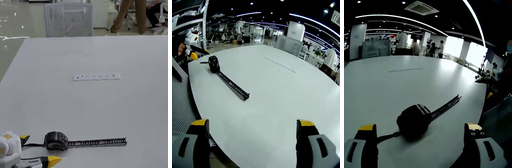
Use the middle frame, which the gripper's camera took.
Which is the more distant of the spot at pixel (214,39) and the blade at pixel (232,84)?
the spot at pixel (214,39)
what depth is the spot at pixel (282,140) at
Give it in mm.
approximately 160 mm
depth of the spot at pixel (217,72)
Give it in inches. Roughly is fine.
approximately 14 in
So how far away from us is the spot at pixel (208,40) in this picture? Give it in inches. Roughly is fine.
approximately 123 in
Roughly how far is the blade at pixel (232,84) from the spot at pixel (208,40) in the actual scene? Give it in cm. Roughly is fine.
approximately 464 cm
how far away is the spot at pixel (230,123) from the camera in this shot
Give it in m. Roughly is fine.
approximately 0.19 m
